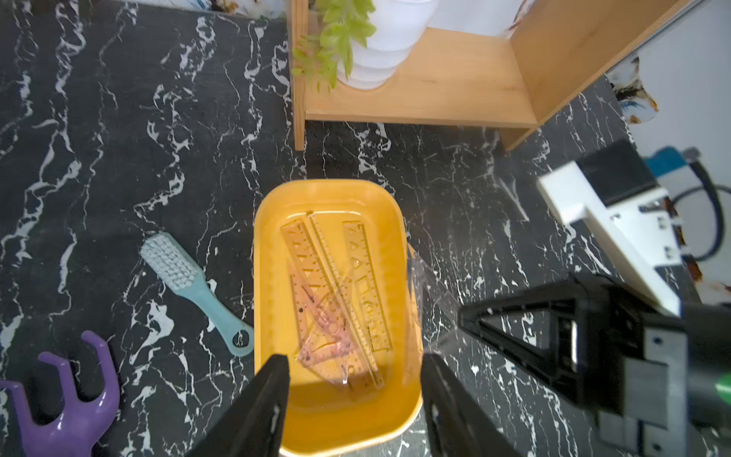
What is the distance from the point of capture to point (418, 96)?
341 millimetres

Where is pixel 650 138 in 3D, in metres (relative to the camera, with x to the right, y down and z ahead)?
(0.630, -0.171, 0.545)

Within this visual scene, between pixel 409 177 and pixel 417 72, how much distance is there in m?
0.135

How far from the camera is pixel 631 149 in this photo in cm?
15.0

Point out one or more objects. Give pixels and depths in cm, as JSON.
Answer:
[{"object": "pale blue brush", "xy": [189, 284], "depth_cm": 27.9}, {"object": "pink handle", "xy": [75, 408], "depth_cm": 23.5}]

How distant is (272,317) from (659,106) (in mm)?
839

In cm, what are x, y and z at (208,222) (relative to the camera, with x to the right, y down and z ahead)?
(-18.0, -0.2, 31.0)

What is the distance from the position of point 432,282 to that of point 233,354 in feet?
0.846

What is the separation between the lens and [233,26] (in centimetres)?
39.1

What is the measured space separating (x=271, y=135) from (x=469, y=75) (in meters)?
0.298

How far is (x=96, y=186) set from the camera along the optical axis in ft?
0.962

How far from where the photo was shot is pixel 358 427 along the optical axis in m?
0.251

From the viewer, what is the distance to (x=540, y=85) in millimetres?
364

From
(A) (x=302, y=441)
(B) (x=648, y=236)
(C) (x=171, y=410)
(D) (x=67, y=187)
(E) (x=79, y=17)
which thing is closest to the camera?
(B) (x=648, y=236)

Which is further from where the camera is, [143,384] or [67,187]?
[67,187]

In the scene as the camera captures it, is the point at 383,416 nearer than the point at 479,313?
No

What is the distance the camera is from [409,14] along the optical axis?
223 millimetres

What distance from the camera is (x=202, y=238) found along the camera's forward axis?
0.997ft
